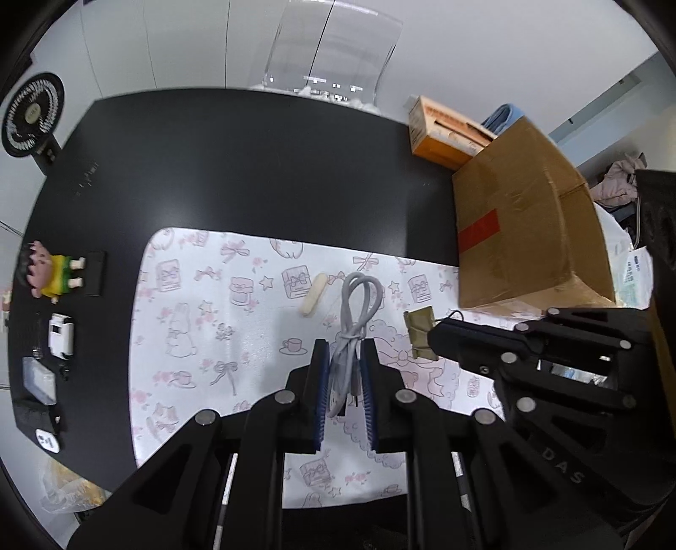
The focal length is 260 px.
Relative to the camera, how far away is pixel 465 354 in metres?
0.11

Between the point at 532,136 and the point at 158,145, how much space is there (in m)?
0.61

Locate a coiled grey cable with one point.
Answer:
(356,304)

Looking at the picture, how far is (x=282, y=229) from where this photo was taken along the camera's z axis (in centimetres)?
35.6

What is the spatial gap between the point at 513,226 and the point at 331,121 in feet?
1.22

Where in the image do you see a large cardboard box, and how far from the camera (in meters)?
[528,228], 0.285 meters

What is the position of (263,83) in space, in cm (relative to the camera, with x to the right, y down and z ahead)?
(-30.4, -73.0, 73.6)

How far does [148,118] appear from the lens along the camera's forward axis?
12.85 inches

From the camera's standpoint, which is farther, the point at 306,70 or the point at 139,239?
the point at 306,70

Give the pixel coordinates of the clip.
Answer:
(418, 334)

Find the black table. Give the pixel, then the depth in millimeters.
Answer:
[237, 169], 356 millimeters

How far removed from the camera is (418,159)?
0.47 metres

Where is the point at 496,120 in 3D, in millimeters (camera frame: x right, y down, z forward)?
(483, -502, 607)

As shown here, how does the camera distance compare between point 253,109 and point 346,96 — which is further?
point 346,96

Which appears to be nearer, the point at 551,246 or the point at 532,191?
the point at 551,246

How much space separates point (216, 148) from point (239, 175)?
0.07 meters

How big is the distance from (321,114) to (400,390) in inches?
19.92

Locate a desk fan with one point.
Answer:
(32, 115)

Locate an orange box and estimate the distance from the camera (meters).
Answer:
[444,130], 0.432 meters

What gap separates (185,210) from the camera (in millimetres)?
319

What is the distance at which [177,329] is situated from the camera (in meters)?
0.28

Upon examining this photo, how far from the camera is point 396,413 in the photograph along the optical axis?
73 mm

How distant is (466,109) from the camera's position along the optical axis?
1.09m
